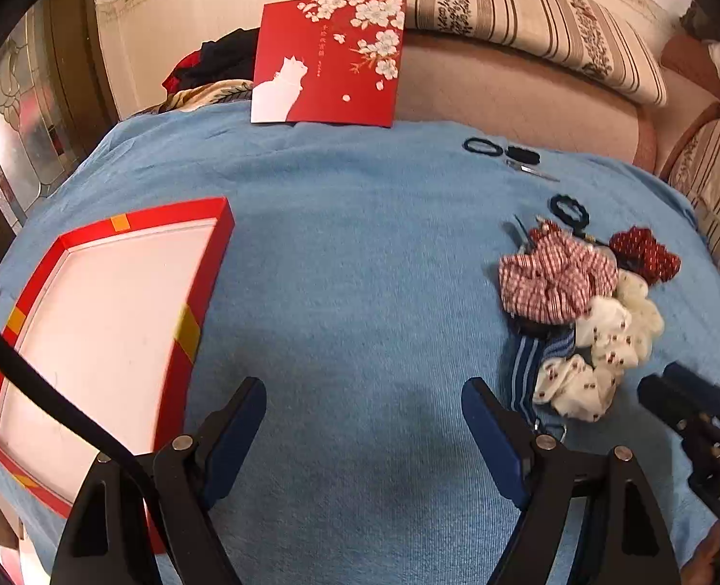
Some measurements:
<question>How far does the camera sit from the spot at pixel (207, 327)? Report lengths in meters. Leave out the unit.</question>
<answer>0.184</answer>
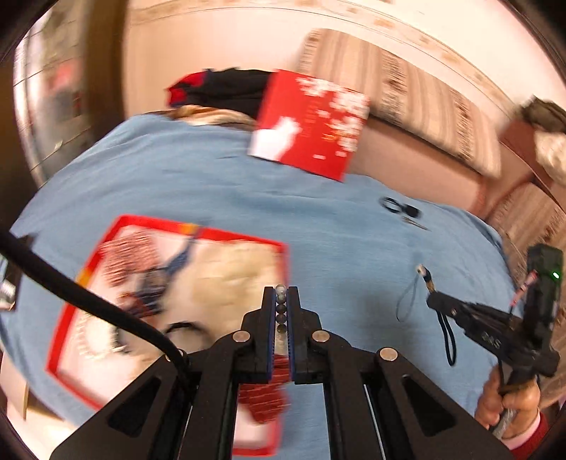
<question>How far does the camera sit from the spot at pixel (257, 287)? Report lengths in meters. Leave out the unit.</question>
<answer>0.232</answer>
